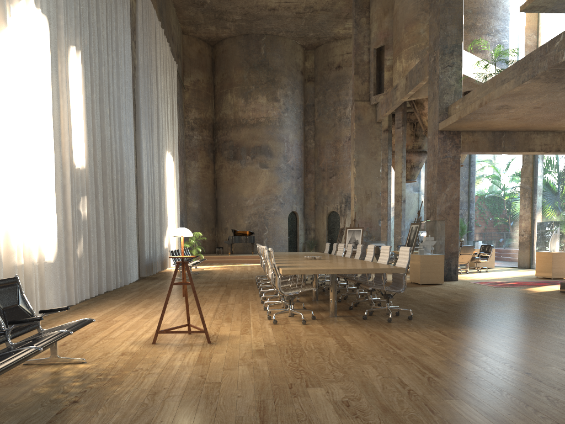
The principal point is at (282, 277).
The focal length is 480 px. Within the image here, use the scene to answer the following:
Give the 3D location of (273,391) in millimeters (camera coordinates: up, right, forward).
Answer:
(-862, -65, 3664)

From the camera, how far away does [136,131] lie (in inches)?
540

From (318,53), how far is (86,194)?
70.3ft

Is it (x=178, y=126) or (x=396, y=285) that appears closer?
(x=396, y=285)

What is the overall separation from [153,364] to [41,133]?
14.4ft

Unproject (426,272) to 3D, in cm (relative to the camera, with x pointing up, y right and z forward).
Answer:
(12, 348, 1168)

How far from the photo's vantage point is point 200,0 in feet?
69.6

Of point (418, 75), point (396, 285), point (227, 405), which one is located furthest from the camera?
point (418, 75)

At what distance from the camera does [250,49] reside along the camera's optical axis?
24838mm

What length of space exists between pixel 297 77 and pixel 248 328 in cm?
2282

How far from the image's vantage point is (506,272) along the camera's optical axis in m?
15.6

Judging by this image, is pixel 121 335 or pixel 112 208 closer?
pixel 121 335

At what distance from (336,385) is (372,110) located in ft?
56.7

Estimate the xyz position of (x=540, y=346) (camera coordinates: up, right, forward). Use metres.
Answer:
(-0.72, 2.70, 5.07)

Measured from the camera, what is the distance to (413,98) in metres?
15.9

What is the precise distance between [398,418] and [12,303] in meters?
3.37

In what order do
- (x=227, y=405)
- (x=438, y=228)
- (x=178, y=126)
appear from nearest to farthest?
1. (x=227, y=405)
2. (x=178, y=126)
3. (x=438, y=228)

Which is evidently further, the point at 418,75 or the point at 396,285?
the point at 418,75

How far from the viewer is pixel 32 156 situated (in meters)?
6.65

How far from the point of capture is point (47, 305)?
6907 mm

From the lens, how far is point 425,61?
13859 mm

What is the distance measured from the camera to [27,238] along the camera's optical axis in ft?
20.9

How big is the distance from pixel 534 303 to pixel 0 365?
26.7 ft
